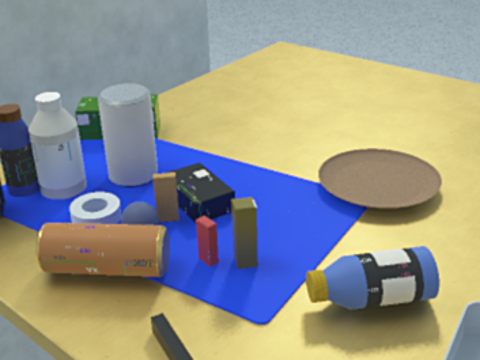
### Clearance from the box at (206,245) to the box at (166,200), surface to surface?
about 3.0 inches

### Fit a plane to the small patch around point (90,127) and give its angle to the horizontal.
about 90 deg

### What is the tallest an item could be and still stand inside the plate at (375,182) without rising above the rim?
about 0.4 inches

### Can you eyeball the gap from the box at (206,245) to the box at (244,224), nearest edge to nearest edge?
about 0.7 inches

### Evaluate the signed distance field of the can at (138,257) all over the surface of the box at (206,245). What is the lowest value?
about 1.2 inches

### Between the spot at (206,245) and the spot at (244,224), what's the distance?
about 2.0 inches

